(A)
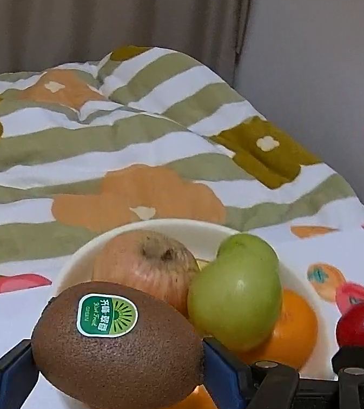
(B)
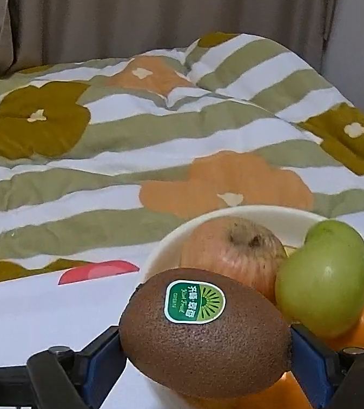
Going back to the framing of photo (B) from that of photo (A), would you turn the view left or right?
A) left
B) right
A) left
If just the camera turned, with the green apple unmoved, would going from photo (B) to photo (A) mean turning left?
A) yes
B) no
B) no
